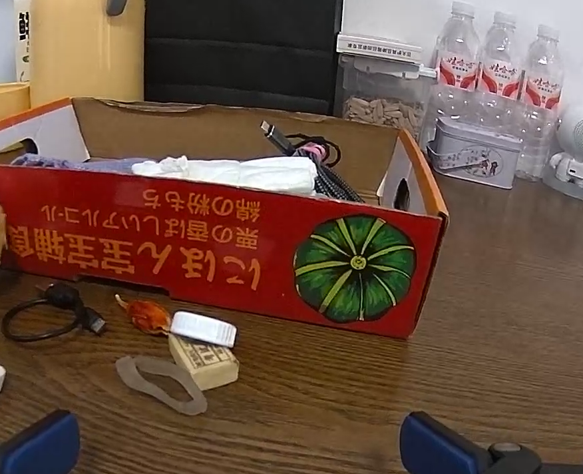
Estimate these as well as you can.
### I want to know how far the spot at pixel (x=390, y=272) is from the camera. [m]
0.238 m

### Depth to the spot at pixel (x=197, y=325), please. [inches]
8.3 in

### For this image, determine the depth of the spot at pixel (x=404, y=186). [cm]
36.0 cm

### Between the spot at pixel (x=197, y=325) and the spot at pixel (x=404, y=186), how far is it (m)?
0.208 m

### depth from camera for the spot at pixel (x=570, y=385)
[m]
0.233 m

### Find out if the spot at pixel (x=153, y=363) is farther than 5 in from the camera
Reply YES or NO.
YES

